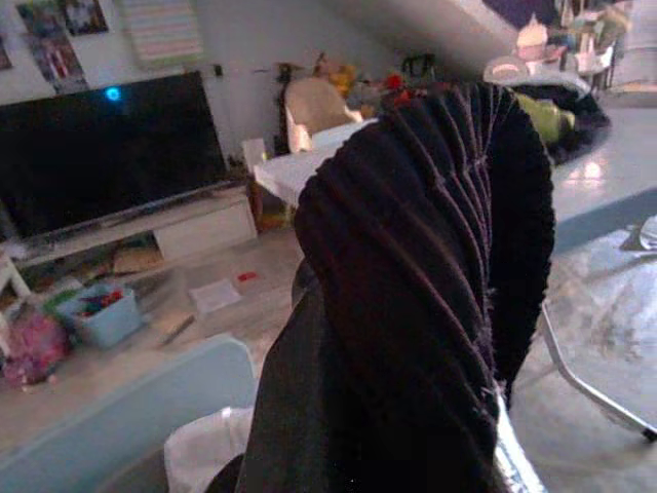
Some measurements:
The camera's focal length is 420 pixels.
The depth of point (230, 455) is 423 mm.
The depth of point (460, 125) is 76 mm.
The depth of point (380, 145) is 67 mm.
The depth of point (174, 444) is 422 mm.
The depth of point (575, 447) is 989 mm.
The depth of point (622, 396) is 1084 mm.
